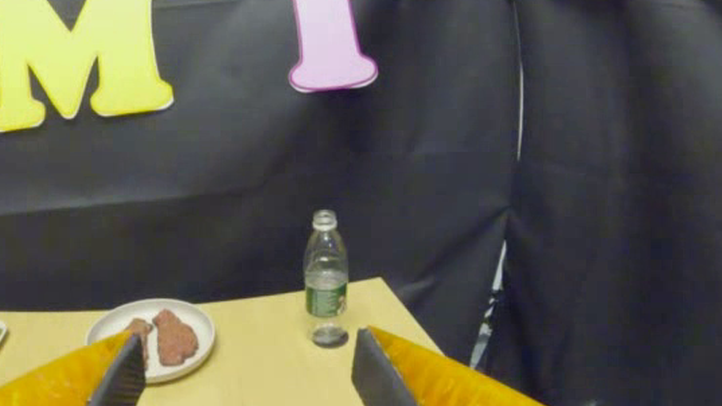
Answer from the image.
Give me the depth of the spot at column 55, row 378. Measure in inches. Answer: 3.6 inches.
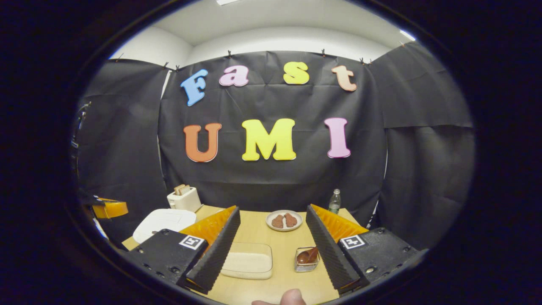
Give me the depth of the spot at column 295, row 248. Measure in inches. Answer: 17.6 inches.
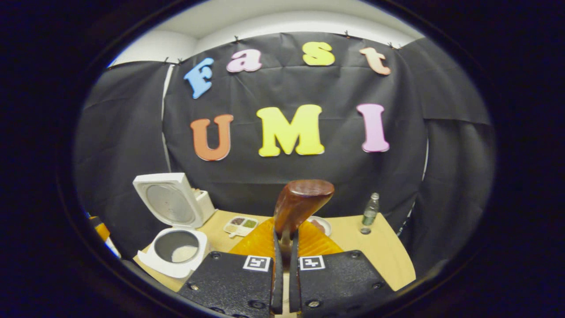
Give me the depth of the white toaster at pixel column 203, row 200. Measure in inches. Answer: 26.4 inches.
